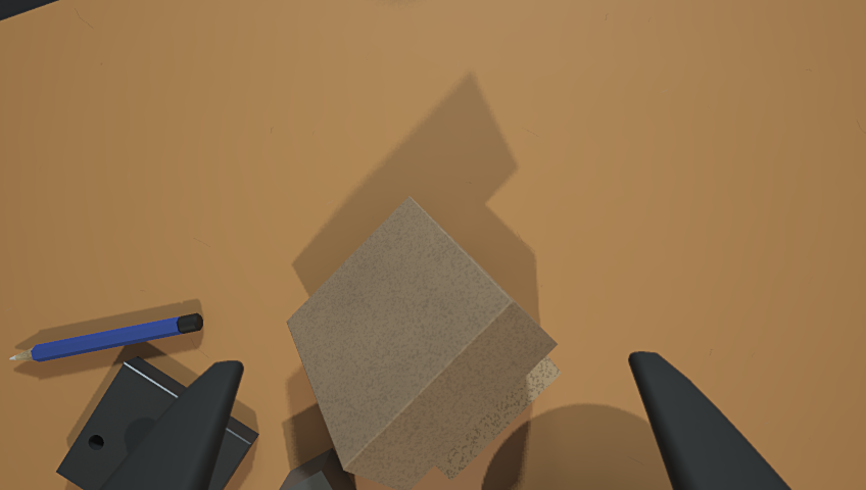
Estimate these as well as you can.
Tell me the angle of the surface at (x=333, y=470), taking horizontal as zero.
90°.
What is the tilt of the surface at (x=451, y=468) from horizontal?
0°.
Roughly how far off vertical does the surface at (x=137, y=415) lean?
90°.
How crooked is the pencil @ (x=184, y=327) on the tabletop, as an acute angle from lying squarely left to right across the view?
11°.
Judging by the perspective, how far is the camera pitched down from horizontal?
87°.
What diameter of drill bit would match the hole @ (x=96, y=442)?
7 mm.
